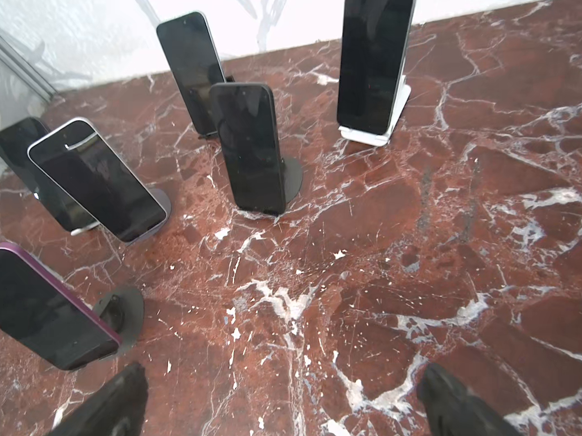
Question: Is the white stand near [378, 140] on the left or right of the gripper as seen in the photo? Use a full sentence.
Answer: From the hand's current position, the white stand near [378, 140] is to the right.

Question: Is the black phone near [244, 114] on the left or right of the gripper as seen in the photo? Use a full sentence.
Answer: From the hand's current position, the black phone near [244, 114] is to the left.

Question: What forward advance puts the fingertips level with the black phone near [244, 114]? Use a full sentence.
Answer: Looking down the gripper's axis, the fingertips are behind the black phone near [244, 114] by 23.7 cm.

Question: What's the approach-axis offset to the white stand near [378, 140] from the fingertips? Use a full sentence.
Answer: The remaining forward travel before the fingers are even with the white stand near [378, 140] is 30.8 cm.

